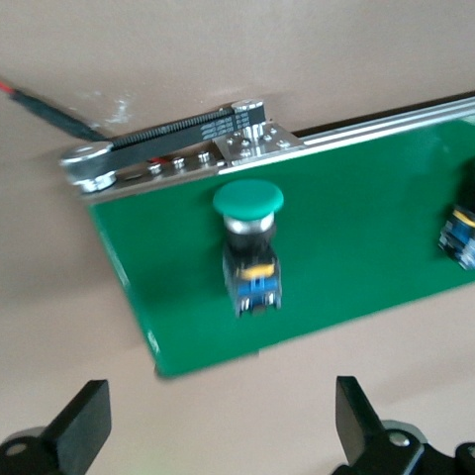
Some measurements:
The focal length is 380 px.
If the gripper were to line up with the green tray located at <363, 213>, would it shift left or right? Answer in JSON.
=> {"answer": "right"}
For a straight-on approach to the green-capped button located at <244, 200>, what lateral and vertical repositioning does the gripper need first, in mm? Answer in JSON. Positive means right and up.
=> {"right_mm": 8, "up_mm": 81}
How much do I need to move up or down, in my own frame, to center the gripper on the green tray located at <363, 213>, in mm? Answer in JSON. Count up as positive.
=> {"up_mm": 73}
